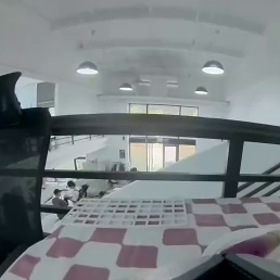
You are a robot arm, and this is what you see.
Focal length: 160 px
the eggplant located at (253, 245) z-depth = 7.5 inches
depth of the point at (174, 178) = 26.2 inches
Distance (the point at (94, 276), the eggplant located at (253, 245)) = 12.3 inches
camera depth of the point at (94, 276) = 11.0 inches
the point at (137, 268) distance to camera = 11.1 inches
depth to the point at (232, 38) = 149.4 inches
